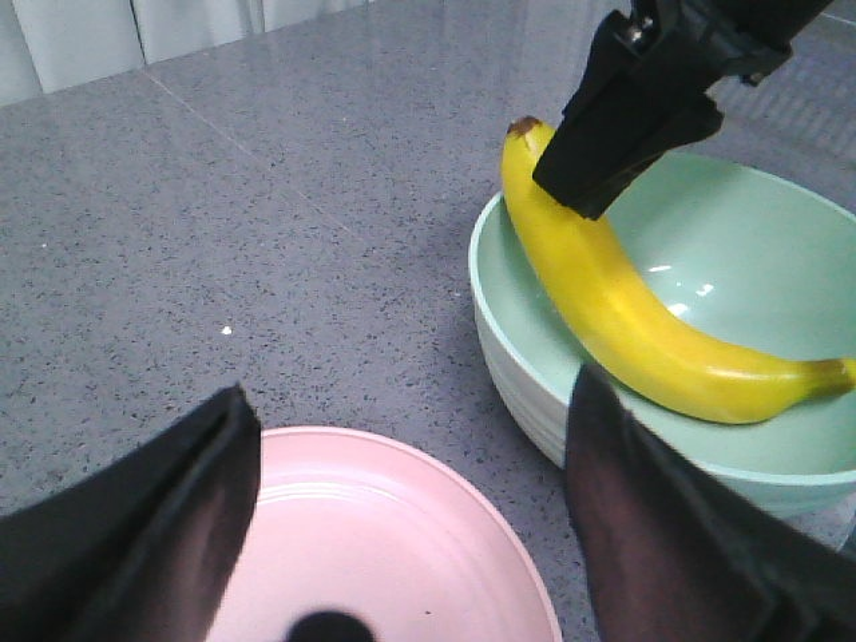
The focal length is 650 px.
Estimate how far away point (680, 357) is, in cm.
30.5
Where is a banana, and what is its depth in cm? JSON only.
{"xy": [705, 377], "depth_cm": 30.4}
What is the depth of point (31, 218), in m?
0.437
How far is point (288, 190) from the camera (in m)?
0.472
